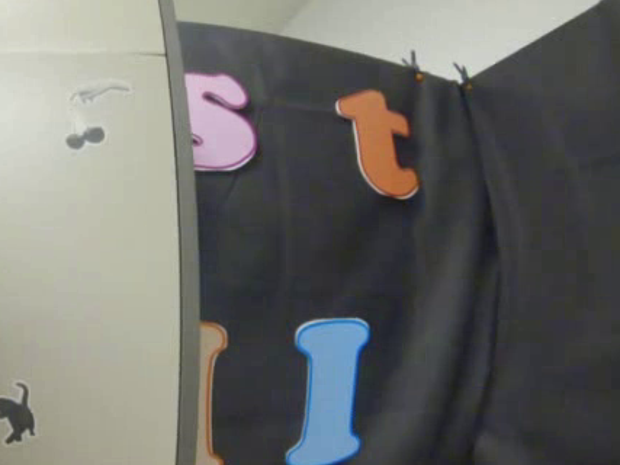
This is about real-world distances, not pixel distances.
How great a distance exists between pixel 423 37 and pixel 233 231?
3.130 ft

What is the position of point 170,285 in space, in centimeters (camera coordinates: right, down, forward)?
(-12.4, 5.4, 39.8)

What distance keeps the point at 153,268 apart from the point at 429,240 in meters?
0.64

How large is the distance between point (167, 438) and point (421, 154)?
779 mm

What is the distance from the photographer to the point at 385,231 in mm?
896

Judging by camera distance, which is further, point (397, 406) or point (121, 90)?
point (397, 406)

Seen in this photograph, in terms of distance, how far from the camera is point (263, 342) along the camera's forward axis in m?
0.80

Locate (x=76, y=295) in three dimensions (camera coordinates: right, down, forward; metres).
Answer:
(-0.204, 0.063, 0.364)

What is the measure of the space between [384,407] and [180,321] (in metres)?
0.62

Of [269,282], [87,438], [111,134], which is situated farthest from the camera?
[269,282]

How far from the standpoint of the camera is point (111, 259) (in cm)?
38.4

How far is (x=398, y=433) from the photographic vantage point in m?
0.86

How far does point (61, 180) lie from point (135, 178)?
7.1cm

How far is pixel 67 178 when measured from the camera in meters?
0.39

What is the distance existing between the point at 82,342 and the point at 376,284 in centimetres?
61.2

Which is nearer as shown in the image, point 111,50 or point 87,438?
point 87,438

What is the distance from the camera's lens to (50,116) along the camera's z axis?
0.39m

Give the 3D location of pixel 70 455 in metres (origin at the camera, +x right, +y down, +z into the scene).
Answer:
(-0.196, 0.228, 0.327)

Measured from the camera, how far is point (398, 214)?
910 mm

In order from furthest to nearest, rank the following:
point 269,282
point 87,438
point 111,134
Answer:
point 269,282 → point 111,134 → point 87,438

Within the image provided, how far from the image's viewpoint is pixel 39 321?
0.34 meters

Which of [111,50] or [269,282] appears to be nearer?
[111,50]

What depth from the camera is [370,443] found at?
85.3 centimetres
